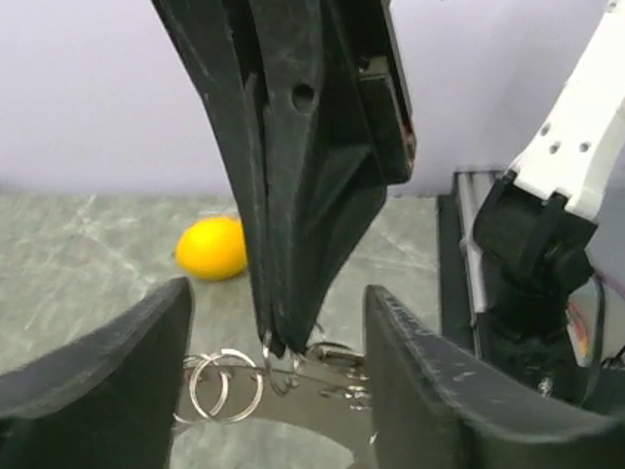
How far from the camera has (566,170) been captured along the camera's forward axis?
437 millimetres

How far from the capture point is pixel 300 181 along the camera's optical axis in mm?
178

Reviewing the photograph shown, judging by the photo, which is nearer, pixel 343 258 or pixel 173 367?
pixel 173 367

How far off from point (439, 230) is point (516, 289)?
8.23 inches

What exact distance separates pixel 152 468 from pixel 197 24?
0.127m

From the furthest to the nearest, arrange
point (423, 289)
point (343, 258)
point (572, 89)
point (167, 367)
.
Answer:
1. point (423, 289)
2. point (572, 89)
3. point (343, 258)
4. point (167, 367)

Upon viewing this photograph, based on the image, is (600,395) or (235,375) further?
(600,395)

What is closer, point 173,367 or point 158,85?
point 173,367

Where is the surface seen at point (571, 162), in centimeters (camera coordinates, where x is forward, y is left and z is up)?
(43.6, -19.4, 5.4)

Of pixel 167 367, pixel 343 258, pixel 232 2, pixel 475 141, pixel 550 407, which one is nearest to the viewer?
pixel 550 407

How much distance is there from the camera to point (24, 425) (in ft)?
0.209

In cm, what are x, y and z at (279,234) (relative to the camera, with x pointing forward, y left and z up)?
(18.0, 1.0, 0.0)

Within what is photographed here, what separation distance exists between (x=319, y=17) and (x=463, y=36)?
1.887 feet

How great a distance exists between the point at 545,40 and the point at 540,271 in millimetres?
354

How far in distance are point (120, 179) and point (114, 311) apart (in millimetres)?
311

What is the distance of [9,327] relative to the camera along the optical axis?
2.019 ft

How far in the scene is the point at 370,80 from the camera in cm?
19.7

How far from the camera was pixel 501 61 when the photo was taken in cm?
69.8

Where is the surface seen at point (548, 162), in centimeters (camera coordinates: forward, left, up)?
(44.7, -18.2, 5.6)

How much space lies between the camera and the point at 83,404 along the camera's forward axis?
8.0cm

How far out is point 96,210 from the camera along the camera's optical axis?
79.8 centimetres

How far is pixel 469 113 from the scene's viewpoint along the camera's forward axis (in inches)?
29.18

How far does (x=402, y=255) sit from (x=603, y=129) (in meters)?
0.278
